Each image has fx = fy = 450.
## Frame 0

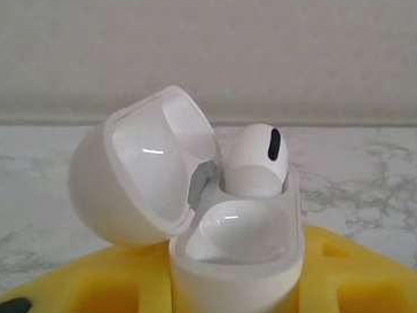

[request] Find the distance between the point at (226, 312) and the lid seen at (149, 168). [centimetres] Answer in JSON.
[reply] {"estimate_cm": 2.5}
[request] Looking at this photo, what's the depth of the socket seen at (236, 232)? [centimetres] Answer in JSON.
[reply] {"estimate_cm": 7.9}
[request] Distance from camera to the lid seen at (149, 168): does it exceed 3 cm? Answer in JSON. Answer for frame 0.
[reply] {"estimate": true}
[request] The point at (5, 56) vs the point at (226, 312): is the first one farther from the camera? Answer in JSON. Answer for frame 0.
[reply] {"estimate": true}
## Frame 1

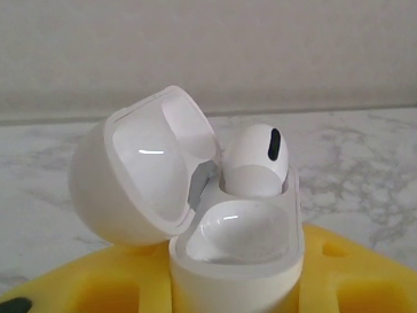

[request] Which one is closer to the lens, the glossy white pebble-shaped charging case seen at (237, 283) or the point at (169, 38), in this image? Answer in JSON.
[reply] {"estimate": "glossy white pebble-shaped charging case seen at (237, 283)"}
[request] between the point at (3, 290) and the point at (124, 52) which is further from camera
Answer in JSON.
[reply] {"estimate": "point at (124, 52)"}
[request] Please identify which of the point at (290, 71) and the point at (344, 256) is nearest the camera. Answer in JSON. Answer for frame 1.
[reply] {"estimate": "point at (344, 256)"}
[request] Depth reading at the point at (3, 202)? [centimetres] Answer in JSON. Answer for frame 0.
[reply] {"estimate_cm": 47.0}
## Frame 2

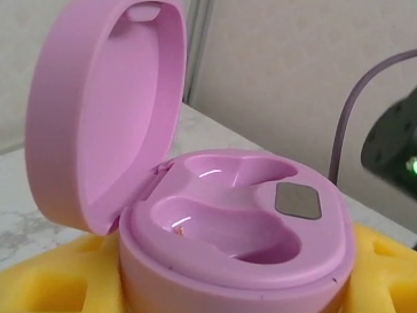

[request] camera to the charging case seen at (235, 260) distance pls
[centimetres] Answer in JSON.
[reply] {"estimate_cm": 6.4}
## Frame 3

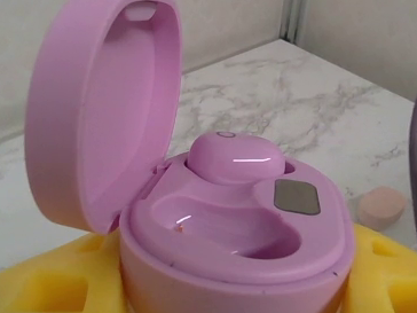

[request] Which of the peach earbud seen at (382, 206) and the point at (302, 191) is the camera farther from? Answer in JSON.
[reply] {"estimate": "peach earbud seen at (382, 206)"}
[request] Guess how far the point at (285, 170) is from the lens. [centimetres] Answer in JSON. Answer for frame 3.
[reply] {"estimate_cm": 9.9}
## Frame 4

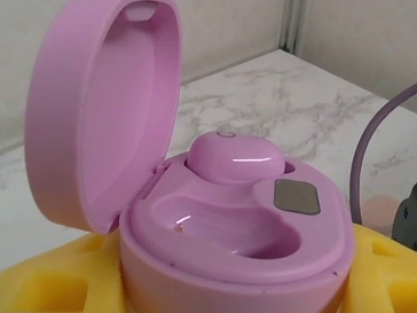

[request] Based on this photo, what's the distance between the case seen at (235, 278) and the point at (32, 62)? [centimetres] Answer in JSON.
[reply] {"estimate_cm": 59.8}
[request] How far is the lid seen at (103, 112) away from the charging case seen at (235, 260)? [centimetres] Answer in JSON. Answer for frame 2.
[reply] {"estimate_cm": 4.1}
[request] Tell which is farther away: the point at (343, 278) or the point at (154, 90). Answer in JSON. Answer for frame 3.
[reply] {"estimate": "point at (154, 90)"}
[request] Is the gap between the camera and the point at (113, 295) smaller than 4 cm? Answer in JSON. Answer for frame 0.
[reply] {"estimate": false}
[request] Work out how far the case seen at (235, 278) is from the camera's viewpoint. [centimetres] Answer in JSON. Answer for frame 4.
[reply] {"estimate_cm": 6.5}
